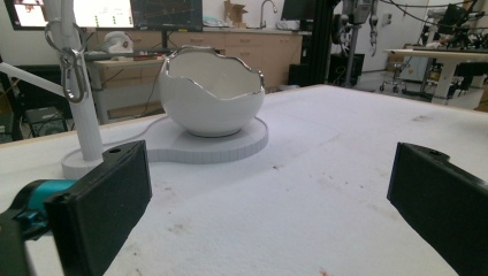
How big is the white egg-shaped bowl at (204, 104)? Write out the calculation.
Physical size ≈ 12.4 cm
Opposite edges: (160, 75), (257, 112)
Size in the image = √((257 - 160)² + (112 - 75)²) = 104 px
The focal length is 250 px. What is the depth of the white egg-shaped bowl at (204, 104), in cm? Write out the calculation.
Depth = focal length · physical size / size in the image = 250 · 12.4 / 104 = 29.8 cm
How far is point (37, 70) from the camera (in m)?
2.032
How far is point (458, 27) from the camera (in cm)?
194.7
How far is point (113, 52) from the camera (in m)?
1.597
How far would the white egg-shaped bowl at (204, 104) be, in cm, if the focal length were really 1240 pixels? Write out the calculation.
Depth = focal length · physical size / size in the image = 1240 · 12.4 / 104 = 147.8 cm
